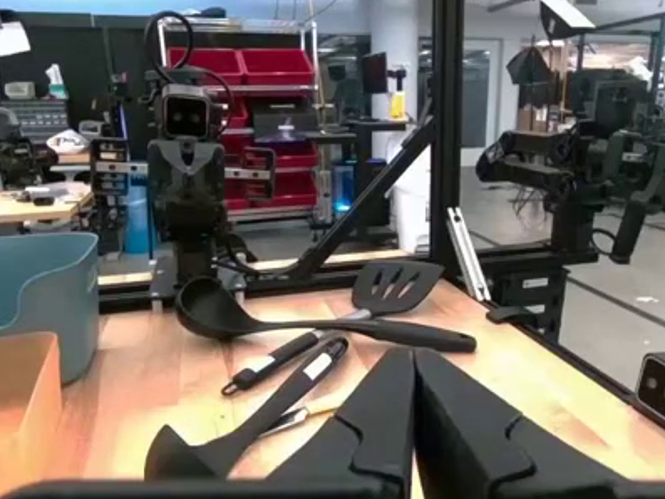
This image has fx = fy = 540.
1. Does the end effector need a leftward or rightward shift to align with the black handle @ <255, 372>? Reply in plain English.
For the black handle @ <255, 372>, it's left.
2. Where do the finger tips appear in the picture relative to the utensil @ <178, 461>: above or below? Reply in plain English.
The finger tips appear above the utensil @ <178, 461> in the picture.
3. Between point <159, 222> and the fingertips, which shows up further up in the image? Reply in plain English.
Point <159, 222> is further up in the image.
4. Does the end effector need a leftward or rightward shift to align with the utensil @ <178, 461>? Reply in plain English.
For the utensil @ <178, 461>, it's left.
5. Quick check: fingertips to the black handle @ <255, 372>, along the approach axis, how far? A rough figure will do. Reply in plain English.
36 centimetres or so.
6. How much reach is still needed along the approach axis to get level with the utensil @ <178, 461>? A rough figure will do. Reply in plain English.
15 centimetres in the pointing direction.
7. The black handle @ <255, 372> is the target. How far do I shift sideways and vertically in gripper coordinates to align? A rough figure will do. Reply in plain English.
It's 11 centimetres to the left and 20 centimetres down in the gripper's frame.
